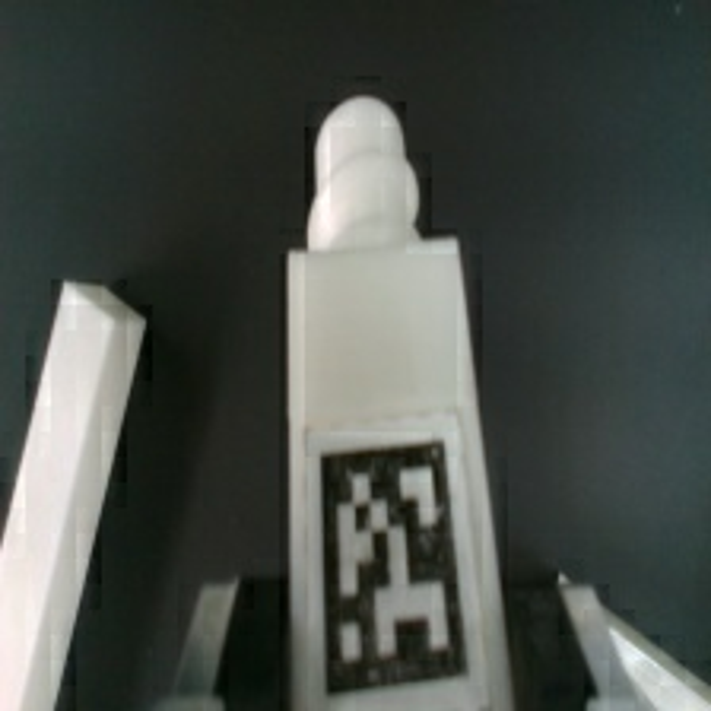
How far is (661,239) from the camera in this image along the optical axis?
0.708ft

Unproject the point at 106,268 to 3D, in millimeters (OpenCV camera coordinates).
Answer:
(-108, -20, 214)

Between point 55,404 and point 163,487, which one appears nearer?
point 55,404

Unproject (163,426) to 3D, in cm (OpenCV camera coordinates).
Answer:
(-8.5, 1.9, 21.6)

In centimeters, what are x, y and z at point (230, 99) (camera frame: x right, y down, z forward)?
(-5.6, -6.0, 21.4)

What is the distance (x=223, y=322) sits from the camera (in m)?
0.216

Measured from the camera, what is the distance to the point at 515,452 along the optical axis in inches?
8.54

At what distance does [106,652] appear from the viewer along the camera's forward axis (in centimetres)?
21.6

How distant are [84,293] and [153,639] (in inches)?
3.51

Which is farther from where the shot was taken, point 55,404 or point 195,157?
point 195,157

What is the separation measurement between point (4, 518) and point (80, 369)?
7.0cm

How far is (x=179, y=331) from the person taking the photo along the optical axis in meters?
0.216

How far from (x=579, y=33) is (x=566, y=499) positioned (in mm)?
112

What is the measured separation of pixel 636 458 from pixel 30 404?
260 mm

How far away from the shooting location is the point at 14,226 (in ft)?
0.701

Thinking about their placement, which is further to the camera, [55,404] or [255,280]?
[255,280]

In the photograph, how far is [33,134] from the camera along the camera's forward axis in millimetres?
214

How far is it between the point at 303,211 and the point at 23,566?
5.08 inches

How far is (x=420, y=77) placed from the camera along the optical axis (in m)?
0.214

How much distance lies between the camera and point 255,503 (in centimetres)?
21.7

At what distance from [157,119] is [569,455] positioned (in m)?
0.194
